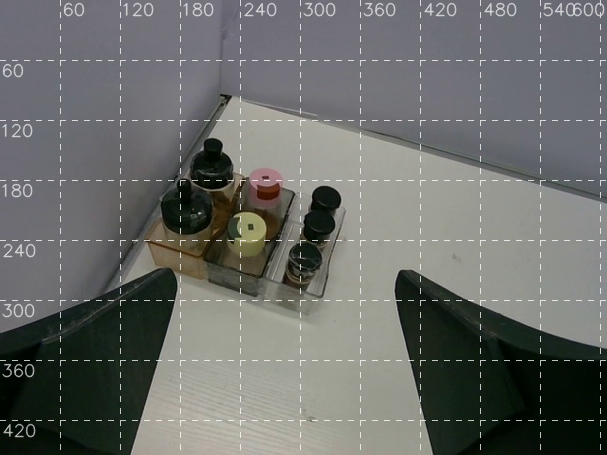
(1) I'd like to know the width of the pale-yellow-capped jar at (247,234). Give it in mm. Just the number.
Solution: 47
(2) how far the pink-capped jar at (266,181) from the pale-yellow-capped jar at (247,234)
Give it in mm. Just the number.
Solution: 92
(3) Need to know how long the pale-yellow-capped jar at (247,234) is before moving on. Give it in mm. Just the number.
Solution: 76
